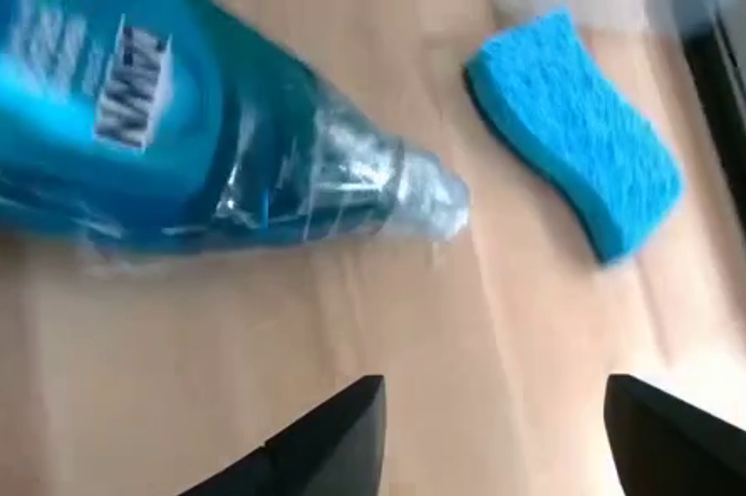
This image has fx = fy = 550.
1. real length of the sponge located at x=579, y=109? Answer in m. Answer in a sentence.
The length of the sponge located at x=579, y=109 is about 0.107 m.
2. Compare the depth of the sponge located at x=579, y=109 and the bottle located at x=126, y=136. Which is farther? Answer in a sentence.
Looking at the sponge located at x=579, y=109 and the bottle located at x=126, y=136, the one further back is the sponge.
